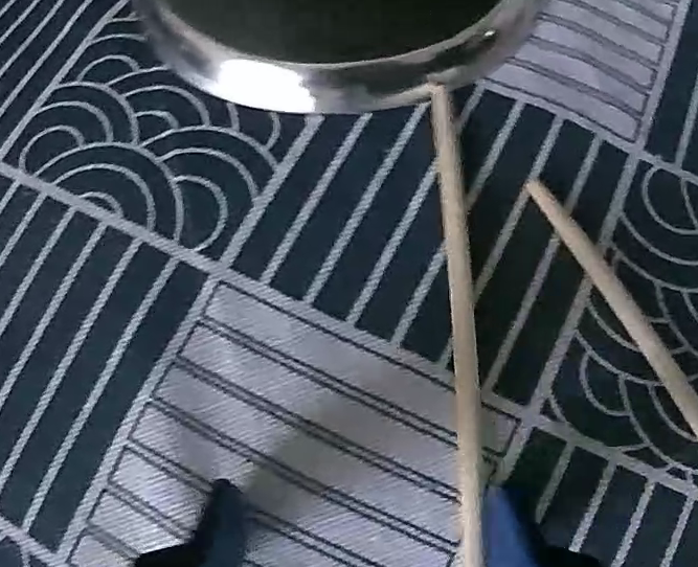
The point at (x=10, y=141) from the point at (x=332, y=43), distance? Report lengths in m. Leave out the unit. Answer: 0.09
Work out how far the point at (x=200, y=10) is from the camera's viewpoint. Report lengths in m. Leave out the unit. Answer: 0.14
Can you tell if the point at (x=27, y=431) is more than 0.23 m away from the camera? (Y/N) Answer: N
